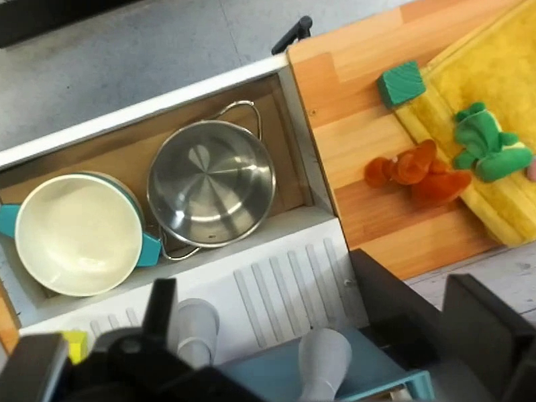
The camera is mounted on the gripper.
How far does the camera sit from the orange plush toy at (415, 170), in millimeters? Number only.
434
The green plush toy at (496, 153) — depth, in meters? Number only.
0.430
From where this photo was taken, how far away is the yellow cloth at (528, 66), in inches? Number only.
17.3
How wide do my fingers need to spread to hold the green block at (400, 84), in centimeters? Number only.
3.8
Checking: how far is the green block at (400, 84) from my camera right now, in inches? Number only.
17.1
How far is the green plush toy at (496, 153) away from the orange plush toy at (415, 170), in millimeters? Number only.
70
